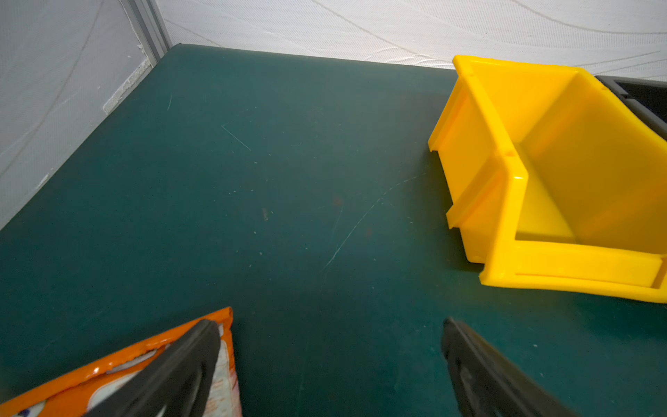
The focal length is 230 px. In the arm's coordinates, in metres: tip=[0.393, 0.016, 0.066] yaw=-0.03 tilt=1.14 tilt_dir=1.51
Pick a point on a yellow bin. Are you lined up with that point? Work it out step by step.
Yellow bin: pixel (554, 164)
Going straight down, the gripper lands at: (323, 354)
Offset right in the picture ≈ 0.208 m
Offset up in the picture ≈ 0.137 m
Picture right, in the arm's axes = (cos(yaw), sin(yaw)) = (cos(-0.03), sin(-0.03)) = (1.000, -0.030)
Picture up, in the arm's axes = (-sin(yaw), cos(yaw)) = (0.030, 1.000)
Move = offset right × picture right + offset up × picture up = 0.208 × (1.000, -0.030) + 0.137 × (0.030, 1.000) = (0.212, 0.131) m
Goal = tip + move = (0.393, 0.016) + (0.212, 0.131) = (0.605, 0.147) m
Distance to move = √(0.212² + 0.131²) = 0.249 m
Lined up (within 0.02 m)? 0.249 ≥ 0.02, so no
